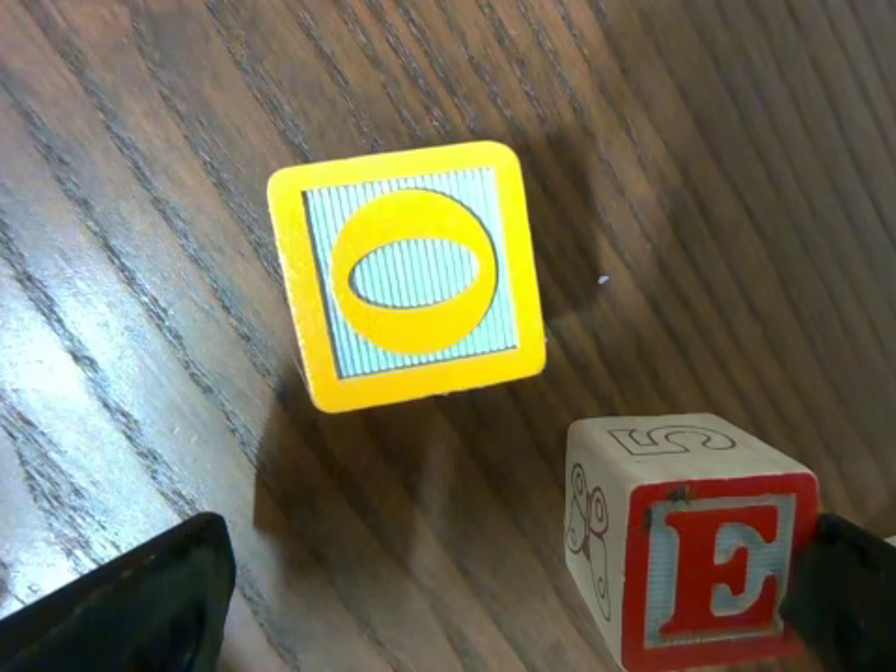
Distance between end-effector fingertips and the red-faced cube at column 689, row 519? About 2.9 cm.
